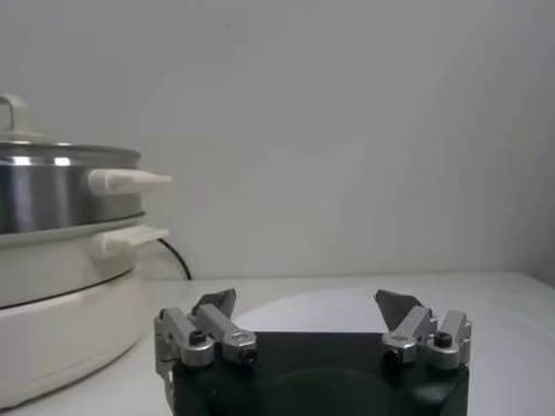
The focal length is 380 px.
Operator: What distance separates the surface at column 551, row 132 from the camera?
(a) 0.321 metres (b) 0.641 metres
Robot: b
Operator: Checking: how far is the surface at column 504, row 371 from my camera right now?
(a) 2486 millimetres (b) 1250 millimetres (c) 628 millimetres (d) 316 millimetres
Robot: d
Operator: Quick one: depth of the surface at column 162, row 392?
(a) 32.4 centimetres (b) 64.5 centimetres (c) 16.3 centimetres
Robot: a
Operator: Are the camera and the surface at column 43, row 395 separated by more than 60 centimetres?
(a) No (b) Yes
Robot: a
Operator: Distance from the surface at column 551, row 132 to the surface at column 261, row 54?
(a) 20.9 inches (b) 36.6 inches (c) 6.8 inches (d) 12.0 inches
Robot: a
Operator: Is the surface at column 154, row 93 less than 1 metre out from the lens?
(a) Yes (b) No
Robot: a
